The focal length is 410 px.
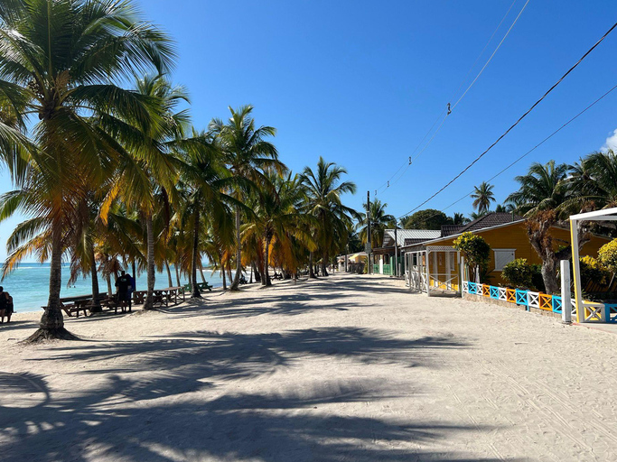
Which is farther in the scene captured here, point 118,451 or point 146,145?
point 146,145

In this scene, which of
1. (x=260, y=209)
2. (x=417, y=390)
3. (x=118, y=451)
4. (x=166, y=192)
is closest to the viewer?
(x=118, y=451)

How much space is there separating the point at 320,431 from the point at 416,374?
2408 mm

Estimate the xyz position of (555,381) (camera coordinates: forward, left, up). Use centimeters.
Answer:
(547, -333, -203)

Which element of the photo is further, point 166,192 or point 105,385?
point 166,192

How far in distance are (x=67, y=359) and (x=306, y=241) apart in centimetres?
2476

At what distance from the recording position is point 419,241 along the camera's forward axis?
34682mm

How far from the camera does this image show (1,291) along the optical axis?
1542 cm

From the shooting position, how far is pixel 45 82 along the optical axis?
9406 mm

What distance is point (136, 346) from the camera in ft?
28.6

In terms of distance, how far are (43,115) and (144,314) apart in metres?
8.29

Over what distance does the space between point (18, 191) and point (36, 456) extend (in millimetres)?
16082

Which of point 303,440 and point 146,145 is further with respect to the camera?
point 146,145

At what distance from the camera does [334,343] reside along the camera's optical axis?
8.21 metres

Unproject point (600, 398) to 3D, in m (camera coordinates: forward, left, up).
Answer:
(4.75, -3.43, -1.97)

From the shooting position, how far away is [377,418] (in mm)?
4206

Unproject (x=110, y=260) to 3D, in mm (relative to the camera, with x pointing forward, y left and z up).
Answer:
(23939, 11262, -1677)

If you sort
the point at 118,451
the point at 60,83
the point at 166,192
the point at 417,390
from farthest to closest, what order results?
the point at 166,192 > the point at 60,83 > the point at 417,390 > the point at 118,451

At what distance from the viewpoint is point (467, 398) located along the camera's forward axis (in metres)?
4.77

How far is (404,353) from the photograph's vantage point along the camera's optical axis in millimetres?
7191

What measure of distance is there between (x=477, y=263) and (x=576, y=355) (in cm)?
1156

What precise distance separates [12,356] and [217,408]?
5.65 meters

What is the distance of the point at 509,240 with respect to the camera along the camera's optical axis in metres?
22.4
